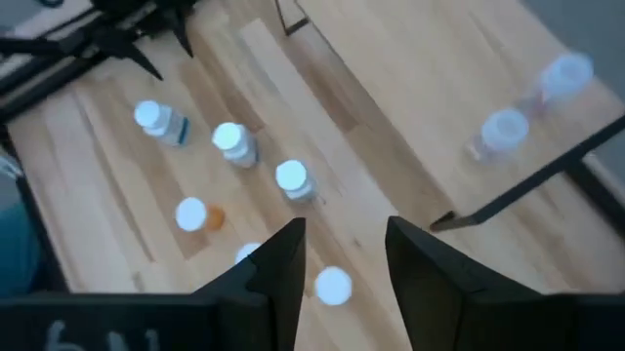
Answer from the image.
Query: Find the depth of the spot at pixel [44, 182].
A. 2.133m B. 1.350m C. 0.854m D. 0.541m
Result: D
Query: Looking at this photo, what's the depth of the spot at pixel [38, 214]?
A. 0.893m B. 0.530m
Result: B
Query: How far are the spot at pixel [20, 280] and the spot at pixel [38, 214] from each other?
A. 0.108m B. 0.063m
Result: A
